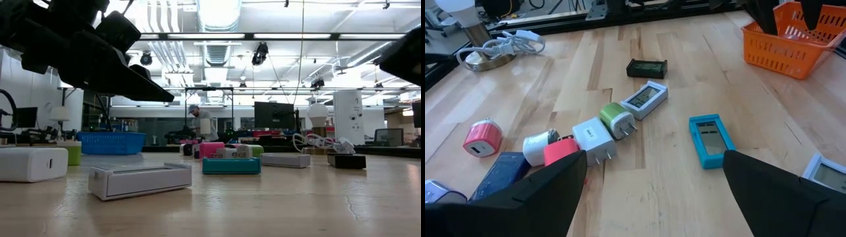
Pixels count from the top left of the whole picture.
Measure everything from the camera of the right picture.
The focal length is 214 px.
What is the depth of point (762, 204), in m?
0.079
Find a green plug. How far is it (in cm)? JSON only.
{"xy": [616, 121], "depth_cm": 23.7}
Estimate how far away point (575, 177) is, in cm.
9.0
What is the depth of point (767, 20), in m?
0.290
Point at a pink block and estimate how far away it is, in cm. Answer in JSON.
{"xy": [478, 137], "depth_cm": 24.2}
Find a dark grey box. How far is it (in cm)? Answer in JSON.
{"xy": [647, 67], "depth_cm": 34.3}
